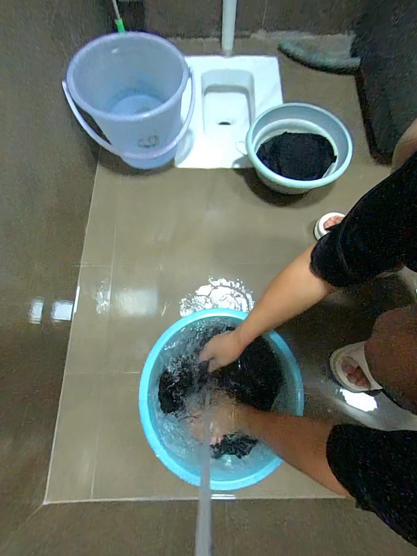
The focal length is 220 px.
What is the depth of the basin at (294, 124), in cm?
70.6
